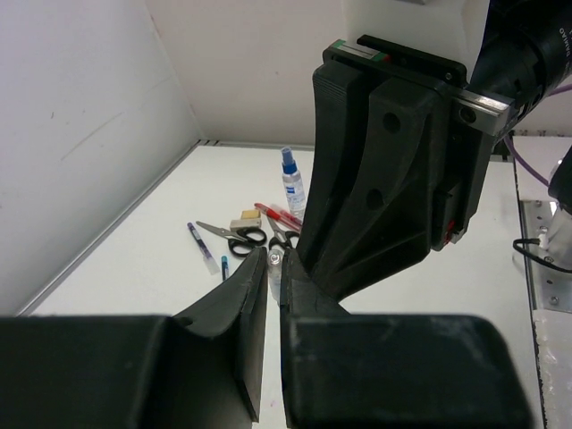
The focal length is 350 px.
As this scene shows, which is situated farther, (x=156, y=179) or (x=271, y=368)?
(x=156, y=179)

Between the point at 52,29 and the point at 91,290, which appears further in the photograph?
the point at 52,29

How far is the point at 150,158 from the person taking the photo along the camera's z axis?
32.57 inches

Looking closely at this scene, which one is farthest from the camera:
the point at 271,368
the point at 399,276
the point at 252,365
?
the point at 399,276

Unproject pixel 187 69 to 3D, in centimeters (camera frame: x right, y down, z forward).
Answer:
(-24.7, -36.5, 84.5)

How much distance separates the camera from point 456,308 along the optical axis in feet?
1.42

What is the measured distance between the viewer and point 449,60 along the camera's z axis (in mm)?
119

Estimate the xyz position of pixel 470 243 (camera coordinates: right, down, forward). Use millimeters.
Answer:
(265, 36, 506)

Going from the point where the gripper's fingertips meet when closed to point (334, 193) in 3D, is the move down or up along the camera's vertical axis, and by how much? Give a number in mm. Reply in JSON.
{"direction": "up", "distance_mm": 28}

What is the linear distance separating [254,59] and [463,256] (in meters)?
0.59

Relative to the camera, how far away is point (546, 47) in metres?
0.15

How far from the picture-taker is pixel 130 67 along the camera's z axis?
0.75 meters

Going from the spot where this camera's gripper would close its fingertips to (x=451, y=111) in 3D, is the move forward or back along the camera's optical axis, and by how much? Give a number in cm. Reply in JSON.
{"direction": "back", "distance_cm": 3.0}

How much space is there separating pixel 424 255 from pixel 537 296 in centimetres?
35.2

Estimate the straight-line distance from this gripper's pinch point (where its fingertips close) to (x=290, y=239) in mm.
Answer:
423

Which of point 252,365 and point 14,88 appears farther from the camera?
point 14,88

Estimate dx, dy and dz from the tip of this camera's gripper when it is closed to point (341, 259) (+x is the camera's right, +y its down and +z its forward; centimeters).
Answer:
(3.0, 0.2, 0.6)

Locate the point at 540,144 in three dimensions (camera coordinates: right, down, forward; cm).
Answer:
(46.7, -13.9, 64.0)

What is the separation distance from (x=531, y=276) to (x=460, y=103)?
43.5 centimetres

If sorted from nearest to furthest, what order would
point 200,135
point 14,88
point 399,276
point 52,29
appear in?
point 399,276 < point 14,88 < point 52,29 < point 200,135

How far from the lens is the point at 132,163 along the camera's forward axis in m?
0.78

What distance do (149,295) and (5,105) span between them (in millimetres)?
384

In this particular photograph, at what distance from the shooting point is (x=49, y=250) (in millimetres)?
638

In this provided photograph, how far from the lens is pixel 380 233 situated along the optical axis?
16.0 centimetres

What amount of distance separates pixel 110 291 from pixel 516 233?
626 mm

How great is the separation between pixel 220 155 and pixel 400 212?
0.71 m

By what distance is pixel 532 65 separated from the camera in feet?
0.49
